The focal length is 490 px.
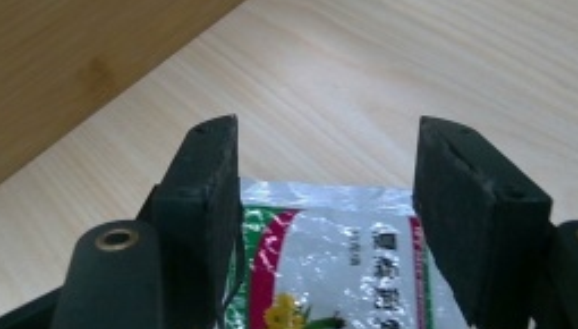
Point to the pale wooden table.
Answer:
(540, 21)

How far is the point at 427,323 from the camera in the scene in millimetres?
146

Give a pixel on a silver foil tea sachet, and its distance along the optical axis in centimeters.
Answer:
(338,302), 15.1 centimeters

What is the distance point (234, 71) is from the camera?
0.209m

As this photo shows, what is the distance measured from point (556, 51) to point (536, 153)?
0.053m

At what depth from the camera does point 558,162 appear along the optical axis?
0.174 metres

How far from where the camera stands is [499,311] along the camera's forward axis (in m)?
0.078

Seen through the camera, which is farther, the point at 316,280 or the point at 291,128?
the point at 291,128

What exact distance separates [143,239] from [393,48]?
6.49 inches

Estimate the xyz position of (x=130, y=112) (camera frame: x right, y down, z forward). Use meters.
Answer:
(-0.066, -0.022, 0.202)

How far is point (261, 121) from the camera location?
19.4cm

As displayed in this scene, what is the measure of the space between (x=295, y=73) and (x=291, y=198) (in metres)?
0.059

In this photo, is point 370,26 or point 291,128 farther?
point 370,26

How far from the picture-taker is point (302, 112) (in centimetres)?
19.5

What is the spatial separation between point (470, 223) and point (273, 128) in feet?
0.396

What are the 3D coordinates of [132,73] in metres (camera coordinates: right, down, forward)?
(-0.066, -0.039, 0.206)

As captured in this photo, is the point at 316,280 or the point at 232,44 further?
the point at 232,44

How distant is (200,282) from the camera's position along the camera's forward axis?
0.076 m

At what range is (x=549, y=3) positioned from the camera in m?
0.214
